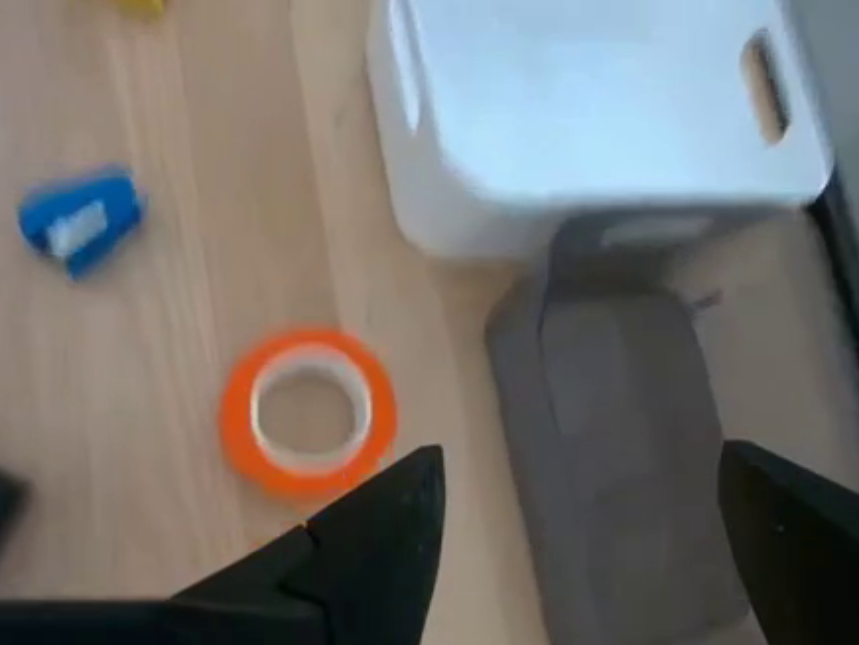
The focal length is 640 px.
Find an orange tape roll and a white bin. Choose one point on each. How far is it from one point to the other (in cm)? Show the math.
Orange tape roll: pixel (294, 474), depth ≈ 22.3 cm
White bin: pixel (566, 107), depth ≈ 34.0 cm
Difference in the image plane ≈ 20.4 cm
Depth difference = 34.0 − 22.3 = 11.7 cm
Distance = √(difference in the image plane² + depth difference²) = √(20.4² + 11.7²) = 23.5 cm
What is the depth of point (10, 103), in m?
0.232
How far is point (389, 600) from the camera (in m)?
0.074
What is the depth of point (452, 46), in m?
0.318
